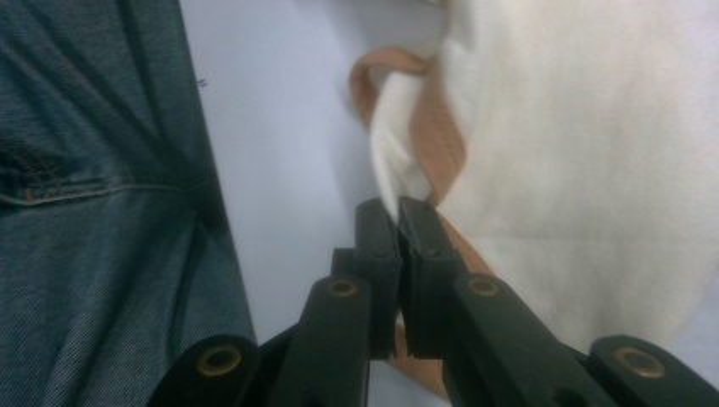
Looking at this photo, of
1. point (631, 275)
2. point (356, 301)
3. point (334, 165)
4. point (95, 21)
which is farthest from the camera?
point (95, 21)

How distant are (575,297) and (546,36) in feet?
0.247

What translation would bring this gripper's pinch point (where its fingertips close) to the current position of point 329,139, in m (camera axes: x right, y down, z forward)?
(-0.019, -0.028, 0.014)

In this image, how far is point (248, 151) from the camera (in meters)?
0.126

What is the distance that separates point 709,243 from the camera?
0.094m

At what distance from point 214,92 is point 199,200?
0.119m

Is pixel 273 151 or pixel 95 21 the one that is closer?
pixel 273 151

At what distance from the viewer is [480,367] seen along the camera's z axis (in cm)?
5.7

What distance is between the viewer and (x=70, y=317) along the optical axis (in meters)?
0.165

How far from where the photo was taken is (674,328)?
0.095 meters

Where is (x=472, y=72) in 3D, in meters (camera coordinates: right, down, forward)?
(0.030, -0.035, 0.099)

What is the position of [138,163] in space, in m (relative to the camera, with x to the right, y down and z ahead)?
(-0.122, -0.022, 0.203)

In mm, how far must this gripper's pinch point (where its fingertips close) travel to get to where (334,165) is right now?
28

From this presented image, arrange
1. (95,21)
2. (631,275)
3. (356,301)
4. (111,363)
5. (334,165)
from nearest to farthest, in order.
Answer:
(356,301) → (631,275) → (334,165) → (111,363) → (95,21)

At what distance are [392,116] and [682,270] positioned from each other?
86mm

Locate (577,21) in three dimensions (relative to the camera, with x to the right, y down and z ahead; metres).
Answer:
(0.063, -0.053, 0.106)

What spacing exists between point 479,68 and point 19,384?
0.694 ft

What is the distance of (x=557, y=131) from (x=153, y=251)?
19.2 cm

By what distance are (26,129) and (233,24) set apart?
12.8 centimetres

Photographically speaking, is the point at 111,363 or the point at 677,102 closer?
the point at 677,102

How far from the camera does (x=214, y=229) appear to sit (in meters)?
0.220

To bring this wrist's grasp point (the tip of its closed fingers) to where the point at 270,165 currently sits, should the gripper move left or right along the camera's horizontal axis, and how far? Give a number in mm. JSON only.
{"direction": "left", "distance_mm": 39}

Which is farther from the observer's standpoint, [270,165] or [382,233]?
[270,165]

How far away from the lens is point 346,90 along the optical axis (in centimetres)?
12.8

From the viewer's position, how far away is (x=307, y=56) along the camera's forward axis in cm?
13.2

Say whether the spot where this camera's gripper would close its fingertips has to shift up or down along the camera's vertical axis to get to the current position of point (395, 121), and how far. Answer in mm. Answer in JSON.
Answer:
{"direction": "up", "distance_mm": 30}

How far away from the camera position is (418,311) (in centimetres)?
7.6
